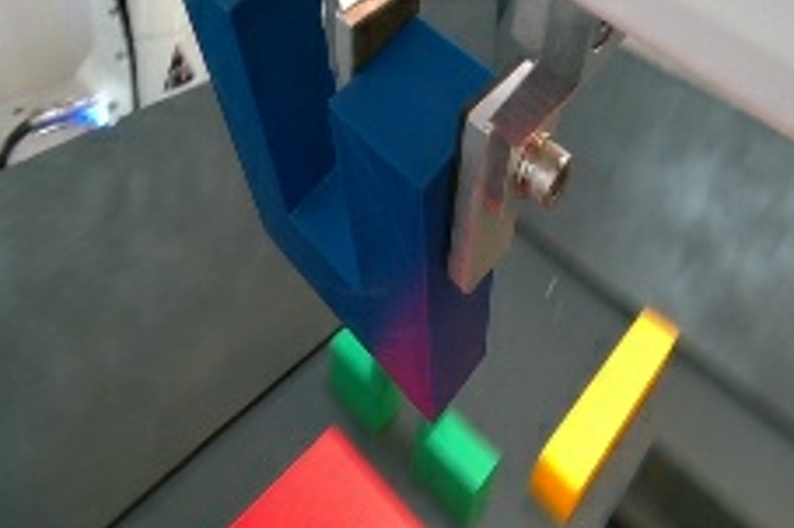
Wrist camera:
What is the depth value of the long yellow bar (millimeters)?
449 mm from the camera.
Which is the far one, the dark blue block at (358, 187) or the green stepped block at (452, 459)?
The green stepped block, I'd say.
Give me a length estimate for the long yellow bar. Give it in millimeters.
close to 201 mm
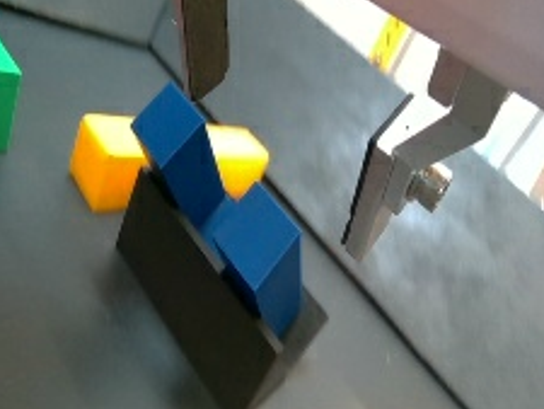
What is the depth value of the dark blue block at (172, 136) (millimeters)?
198 mm from the camera.
